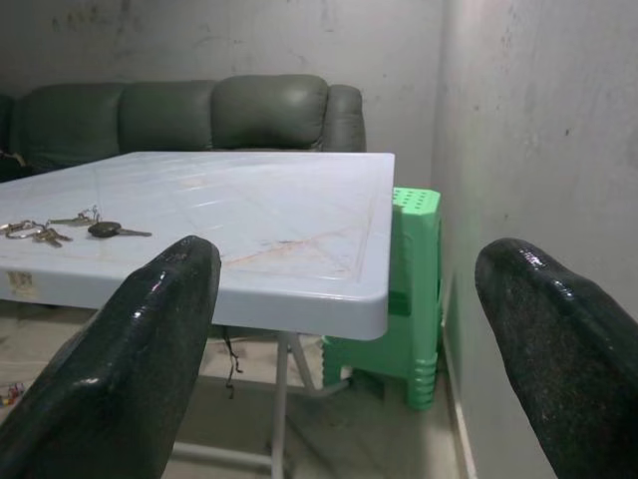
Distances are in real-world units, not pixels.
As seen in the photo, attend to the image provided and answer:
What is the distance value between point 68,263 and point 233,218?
20.5 cm

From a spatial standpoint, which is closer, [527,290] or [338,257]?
[527,290]

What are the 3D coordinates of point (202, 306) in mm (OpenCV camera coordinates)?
(-25, 15, 89)

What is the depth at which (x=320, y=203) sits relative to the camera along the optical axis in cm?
62.3

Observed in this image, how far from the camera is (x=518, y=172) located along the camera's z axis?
2.204 ft

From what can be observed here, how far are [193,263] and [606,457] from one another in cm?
7.8

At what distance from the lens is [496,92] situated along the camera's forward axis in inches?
33.14

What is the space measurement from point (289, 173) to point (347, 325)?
1.657ft

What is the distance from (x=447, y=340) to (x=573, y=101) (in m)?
0.854

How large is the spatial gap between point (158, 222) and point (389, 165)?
1.667 ft

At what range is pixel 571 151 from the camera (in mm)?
501

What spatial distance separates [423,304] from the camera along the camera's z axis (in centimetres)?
106.2

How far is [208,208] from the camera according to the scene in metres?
0.604

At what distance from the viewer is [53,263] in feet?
1.386

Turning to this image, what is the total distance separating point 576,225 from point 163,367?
1.716 ft

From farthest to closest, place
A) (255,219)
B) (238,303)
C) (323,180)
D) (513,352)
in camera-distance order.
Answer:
(323,180) > (255,219) > (238,303) > (513,352)

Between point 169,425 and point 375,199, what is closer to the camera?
point 169,425

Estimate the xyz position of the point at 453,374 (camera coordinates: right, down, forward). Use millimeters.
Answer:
(367, 372, 1102)

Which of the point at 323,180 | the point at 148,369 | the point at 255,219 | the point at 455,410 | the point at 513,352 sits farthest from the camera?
the point at 455,410

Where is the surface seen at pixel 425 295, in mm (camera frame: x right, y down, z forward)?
(278, 152, 1055)

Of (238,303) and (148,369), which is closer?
(148,369)

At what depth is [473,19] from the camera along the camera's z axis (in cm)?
113.6

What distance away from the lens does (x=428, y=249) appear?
101.8 cm
